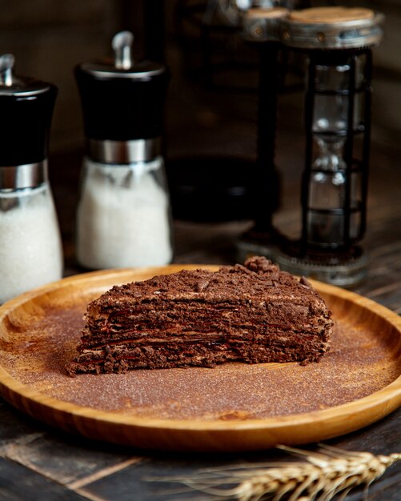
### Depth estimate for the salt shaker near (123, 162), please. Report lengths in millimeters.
933

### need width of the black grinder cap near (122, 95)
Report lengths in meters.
0.059

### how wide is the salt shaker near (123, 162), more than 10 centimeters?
no

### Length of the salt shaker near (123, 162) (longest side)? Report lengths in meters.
0.166

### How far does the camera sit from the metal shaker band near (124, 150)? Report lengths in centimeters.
93.0

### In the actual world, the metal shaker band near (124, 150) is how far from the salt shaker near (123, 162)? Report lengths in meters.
0.009

